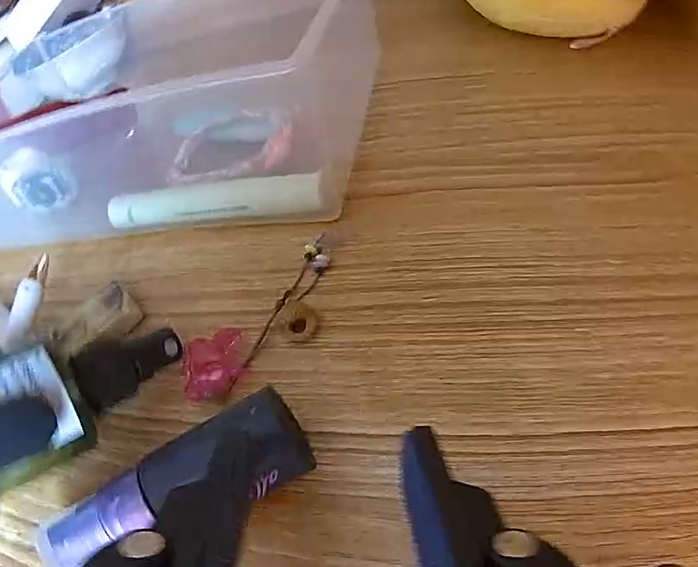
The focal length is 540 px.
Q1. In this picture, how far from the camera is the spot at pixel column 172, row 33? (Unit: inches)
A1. roughly 12.3 in

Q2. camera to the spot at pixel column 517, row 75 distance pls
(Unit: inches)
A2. roughly 10.3 in

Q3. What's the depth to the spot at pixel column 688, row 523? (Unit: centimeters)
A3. roughly 10.8 cm

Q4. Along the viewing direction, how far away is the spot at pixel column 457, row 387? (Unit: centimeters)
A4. roughly 15.4 cm

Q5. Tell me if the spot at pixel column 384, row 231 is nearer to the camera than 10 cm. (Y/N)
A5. N

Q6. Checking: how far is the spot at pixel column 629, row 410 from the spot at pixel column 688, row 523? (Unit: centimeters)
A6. roughly 3.8 cm

